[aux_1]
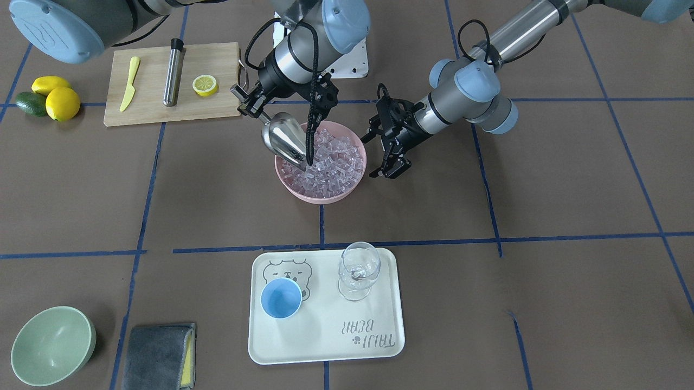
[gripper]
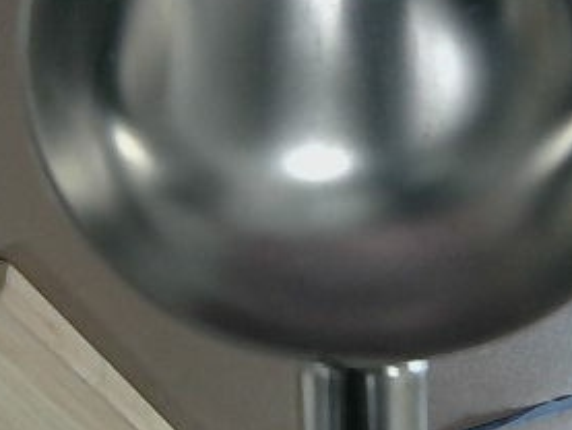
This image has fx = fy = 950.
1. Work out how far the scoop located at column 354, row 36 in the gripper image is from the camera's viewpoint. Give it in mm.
97
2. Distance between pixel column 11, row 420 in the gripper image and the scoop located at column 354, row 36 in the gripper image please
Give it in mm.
330
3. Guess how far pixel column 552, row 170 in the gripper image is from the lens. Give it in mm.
103
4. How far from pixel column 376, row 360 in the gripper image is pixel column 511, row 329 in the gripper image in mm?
17
